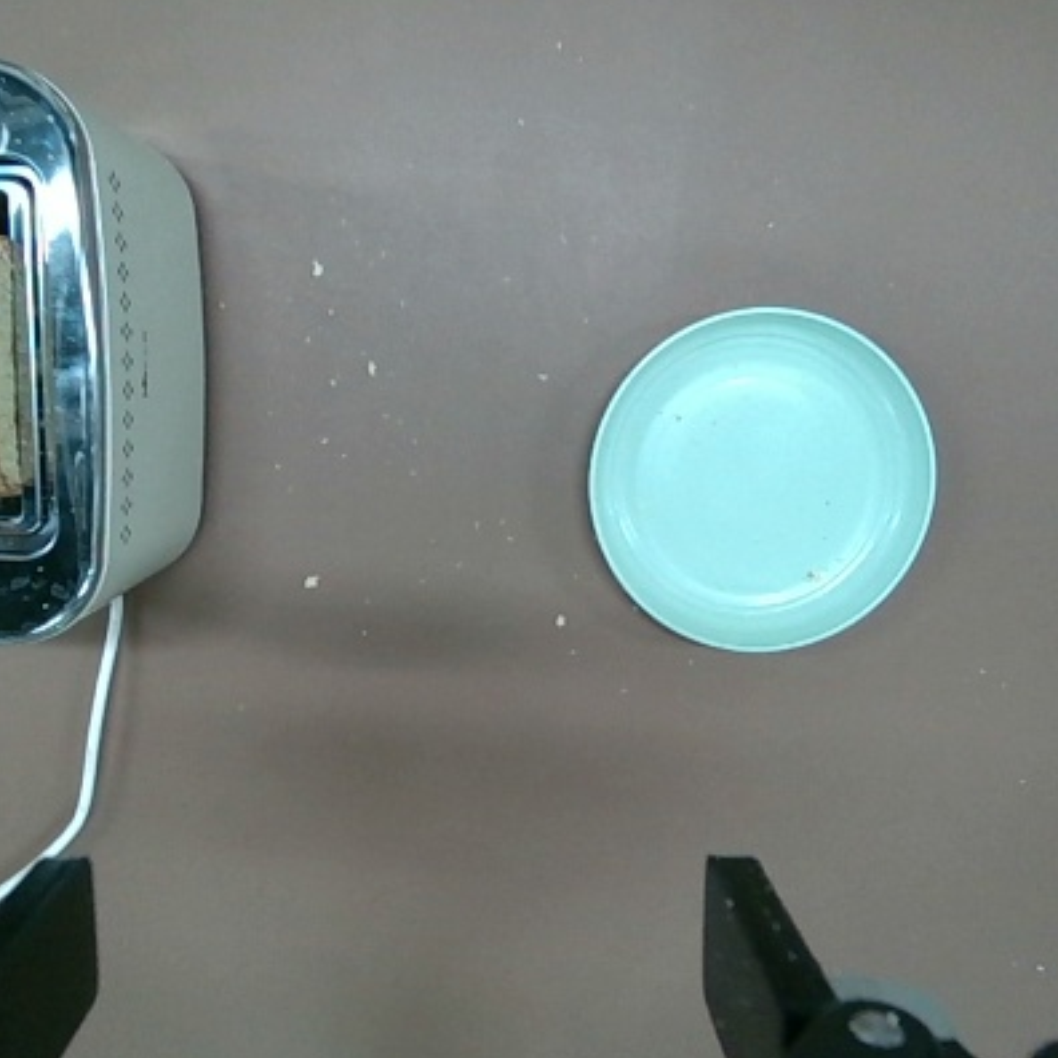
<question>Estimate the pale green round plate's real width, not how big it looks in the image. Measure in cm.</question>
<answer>About 19.6 cm.</answer>
